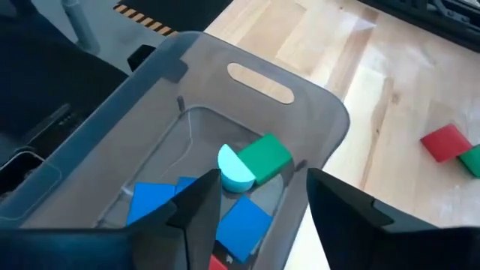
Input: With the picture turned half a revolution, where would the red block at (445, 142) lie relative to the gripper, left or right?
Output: left
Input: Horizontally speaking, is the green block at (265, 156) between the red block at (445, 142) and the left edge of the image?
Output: yes
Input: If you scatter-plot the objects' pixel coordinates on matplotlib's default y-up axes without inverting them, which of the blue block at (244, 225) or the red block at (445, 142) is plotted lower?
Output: the red block
